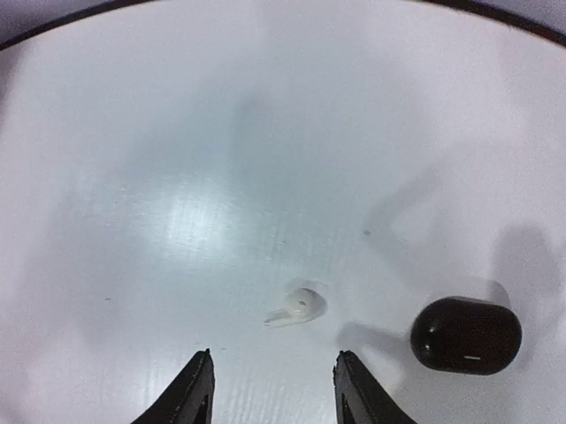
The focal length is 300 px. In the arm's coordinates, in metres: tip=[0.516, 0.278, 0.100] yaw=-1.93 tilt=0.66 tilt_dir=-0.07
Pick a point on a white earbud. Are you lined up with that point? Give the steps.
White earbud: pixel (305, 305)
Spot straight below the gripper: (304, 325)
Error right in the picture: about 0.001 m
Error up in the picture: about 0.012 m
Picture right, in the arm's axes = (cos(yaw), sin(yaw)) = (cos(-1.93), sin(-1.93)) = (-0.352, -0.936)
Picture up, in the arm's axes = (-sin(yaw), cos(yaw)) = (0.936, -0.352)
Move = error right * picture right + error up * picture up = 0.001 * (-0.352, -0.936) + 0.012 * (0.936, -0.352) = (0.011, -0.005) m
Target = tip + move = (0.516, 0.278) + (0.011, -0.005) = (0.527, 0.273) m
Length of the move = sqrt(0.011^2 + (-0.005)^2) = 0.012 m
Lined up (within 0.02 m)? 0.012 < 0.02, so yes
